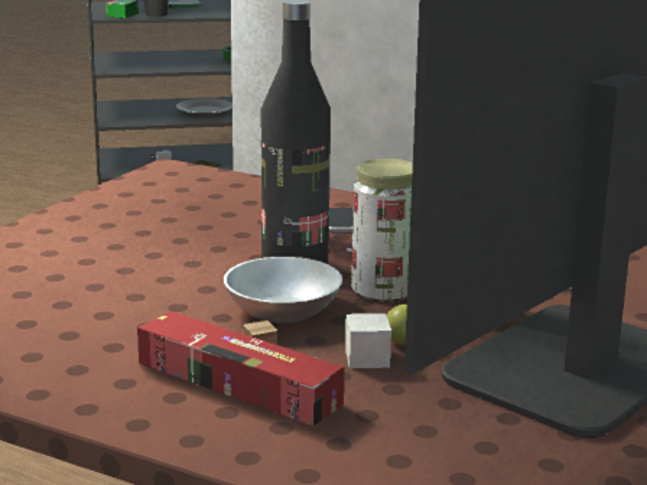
From the camera, how far is the spot at pixel x=361, y=241? In centimetres, please. Answer in JSON.
Answer:
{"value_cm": 120.9}
Of the two, the jar seen at x=381, y=230 and the spot at pixel x=640, y=397, which one is farther back? Answer in JSON.
Answer:
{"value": "jar seen at x=381, y=230"}
Is the spot at pixel x=641, y=189 less than 50 cm away from where the picture was taken? Answer in JSON.
Answer:
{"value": false}
Is it more than 200 cm from the camera to the box seen at x=243, y=367? Answer in JSON.
Answer:
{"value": false}
Guess how far the block seen at x=368, y=341 is from the lens. In centimetres, please. Answer in JSON.
Answer:
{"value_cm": 107.5}
Could you estimate how far the spot at pixel x=236, y=221 is from the camera? In centimetres, please. Answer in JSON.
Answer:
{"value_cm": 145.7}
